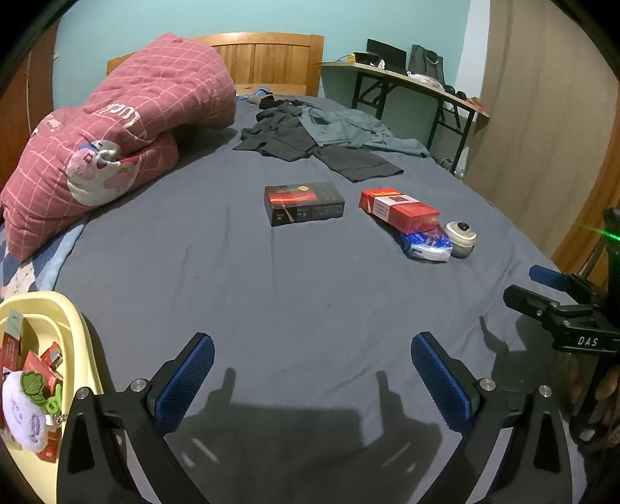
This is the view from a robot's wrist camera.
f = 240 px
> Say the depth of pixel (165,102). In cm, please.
Depth: 26.1cm.
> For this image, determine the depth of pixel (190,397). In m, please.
0.076m.
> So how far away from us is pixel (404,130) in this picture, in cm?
Maybe 169.8cm.
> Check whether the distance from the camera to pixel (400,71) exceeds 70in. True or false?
false
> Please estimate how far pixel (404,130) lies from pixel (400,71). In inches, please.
roughly 28.3in
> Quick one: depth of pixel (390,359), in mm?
Its depth is about 166mm.
